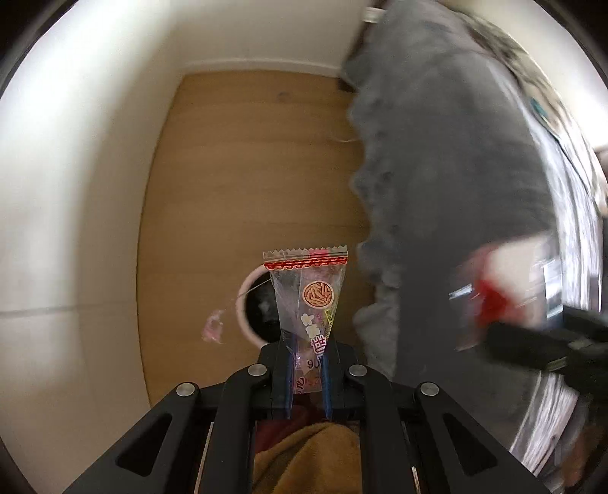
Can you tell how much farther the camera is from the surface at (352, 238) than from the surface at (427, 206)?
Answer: 34.6 cm
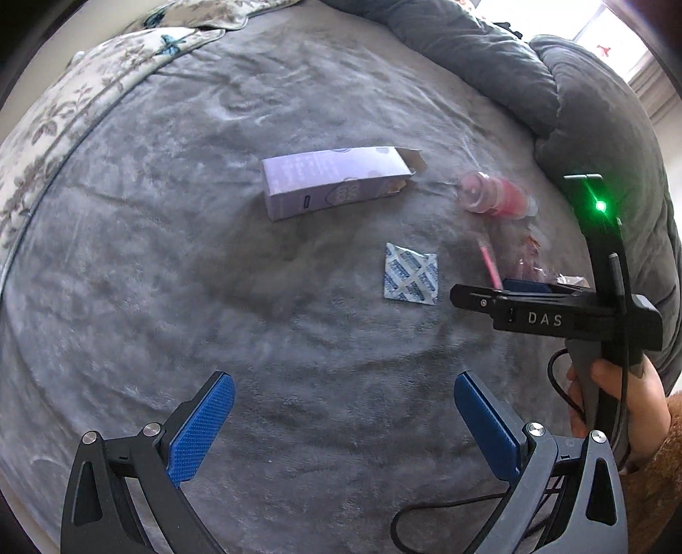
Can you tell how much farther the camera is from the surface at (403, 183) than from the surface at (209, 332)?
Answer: 5.0 cm
